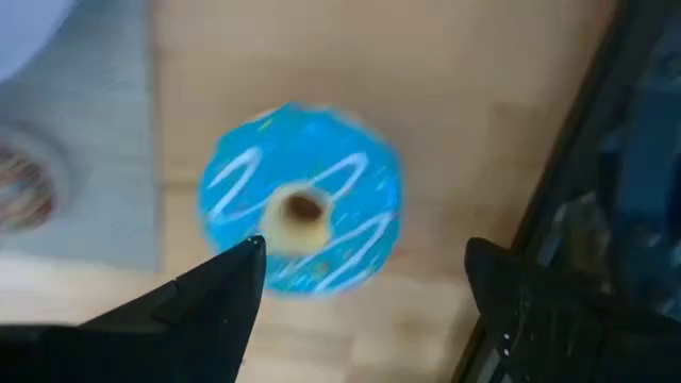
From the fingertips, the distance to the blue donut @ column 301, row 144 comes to 4.4 cm.
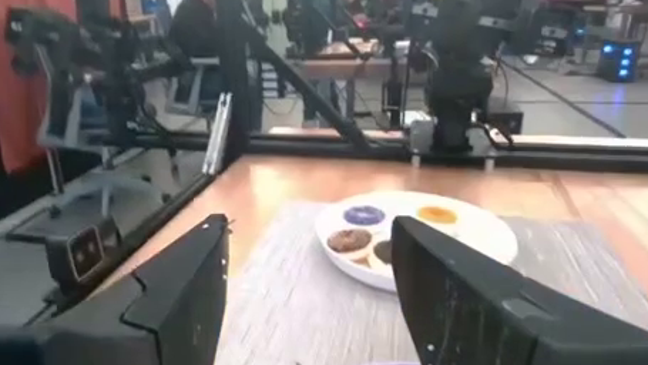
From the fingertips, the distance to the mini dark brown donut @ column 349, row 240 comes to 37.7 cm.
